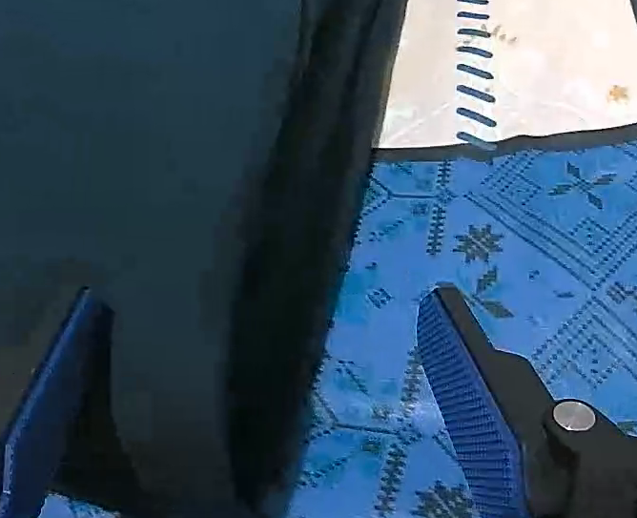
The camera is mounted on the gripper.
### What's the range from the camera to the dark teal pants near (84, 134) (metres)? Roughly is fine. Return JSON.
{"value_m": 0.15}

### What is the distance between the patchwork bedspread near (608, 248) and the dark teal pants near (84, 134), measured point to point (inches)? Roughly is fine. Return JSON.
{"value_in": 6}

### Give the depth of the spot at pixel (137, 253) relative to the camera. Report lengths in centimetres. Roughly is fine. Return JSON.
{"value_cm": 13}

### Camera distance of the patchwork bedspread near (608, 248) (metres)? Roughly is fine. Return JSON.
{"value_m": 0.14}

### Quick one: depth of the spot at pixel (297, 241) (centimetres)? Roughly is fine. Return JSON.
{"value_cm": 15}

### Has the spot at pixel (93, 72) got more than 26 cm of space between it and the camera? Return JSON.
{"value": false}

